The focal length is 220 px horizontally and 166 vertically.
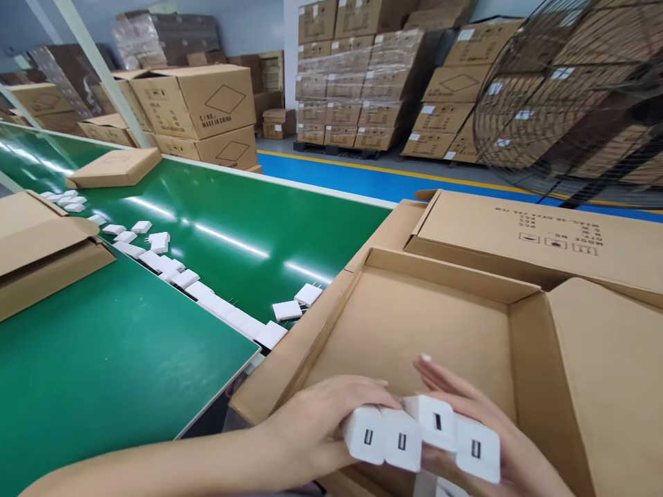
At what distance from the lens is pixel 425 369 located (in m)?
0.238

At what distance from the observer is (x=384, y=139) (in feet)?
7.843

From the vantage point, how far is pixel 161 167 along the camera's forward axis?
0.997 metres

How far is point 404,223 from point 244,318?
484 millimetres

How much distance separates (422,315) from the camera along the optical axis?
42.3 cm

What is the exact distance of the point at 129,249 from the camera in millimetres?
439

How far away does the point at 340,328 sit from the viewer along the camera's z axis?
378 mm

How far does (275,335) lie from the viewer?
34.6 centimetres

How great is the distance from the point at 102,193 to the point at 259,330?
43.32 inches

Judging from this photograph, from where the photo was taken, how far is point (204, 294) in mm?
381

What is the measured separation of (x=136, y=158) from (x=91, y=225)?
751 millimetres

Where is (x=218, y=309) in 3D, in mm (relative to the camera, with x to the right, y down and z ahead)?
(-201, 149, 360)

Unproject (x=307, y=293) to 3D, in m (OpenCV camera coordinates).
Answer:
(-0.046, 0.113, 0.421)

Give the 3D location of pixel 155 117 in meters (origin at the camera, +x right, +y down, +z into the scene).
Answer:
(-0.791, -0.810, 0.835)

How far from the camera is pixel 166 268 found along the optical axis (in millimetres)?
413

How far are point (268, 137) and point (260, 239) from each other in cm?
280.6
